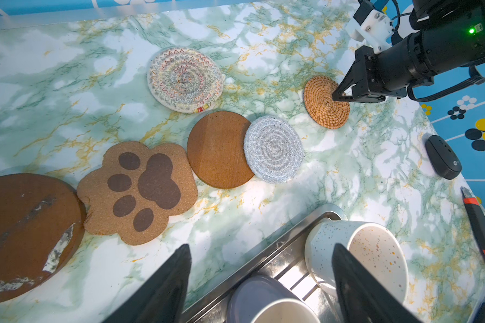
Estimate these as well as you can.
Of the brown disc and the rattan round at column 324, row 110, the object with the smaller distance to the gripper's fingertips is the brown disc.
The grey-blue crocheted round at column 273, row 152 and the cream crocheted round at column 185, row 79 differ in distance from the gripper's fingertips, and the closer object is the grey-blue crocheted round.
